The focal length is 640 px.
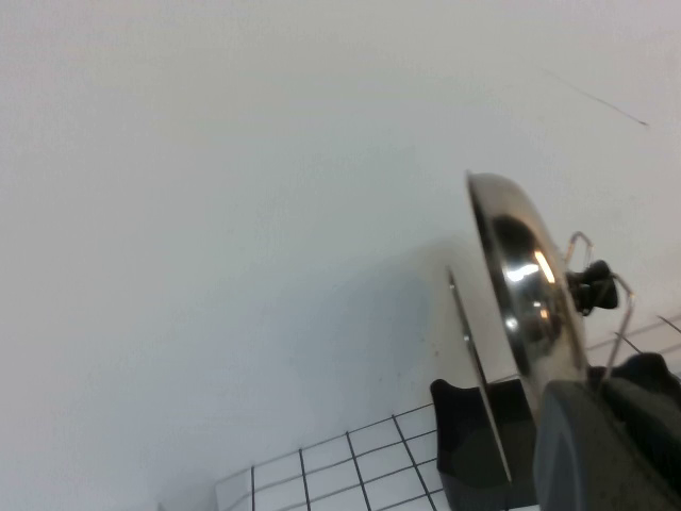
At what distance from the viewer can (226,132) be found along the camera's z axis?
1.779 ft

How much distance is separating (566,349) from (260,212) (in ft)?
0.987

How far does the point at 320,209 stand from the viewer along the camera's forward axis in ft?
1.910

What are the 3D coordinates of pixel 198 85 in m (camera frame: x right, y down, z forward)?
(-0.112, -0.145, 0.525)

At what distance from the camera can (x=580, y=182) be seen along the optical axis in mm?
630

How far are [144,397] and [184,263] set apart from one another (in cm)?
13.8

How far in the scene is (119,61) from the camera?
505mm

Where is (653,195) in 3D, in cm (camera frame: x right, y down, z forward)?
(32.1, -7.0, 65.7)

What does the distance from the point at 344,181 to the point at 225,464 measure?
0.307 meters

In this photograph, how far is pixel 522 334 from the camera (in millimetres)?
368

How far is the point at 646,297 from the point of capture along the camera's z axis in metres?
0.682

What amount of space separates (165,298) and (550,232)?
14.83 inches

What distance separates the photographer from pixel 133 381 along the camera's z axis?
23.58 inches

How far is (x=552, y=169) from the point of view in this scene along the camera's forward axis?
2.029 feet
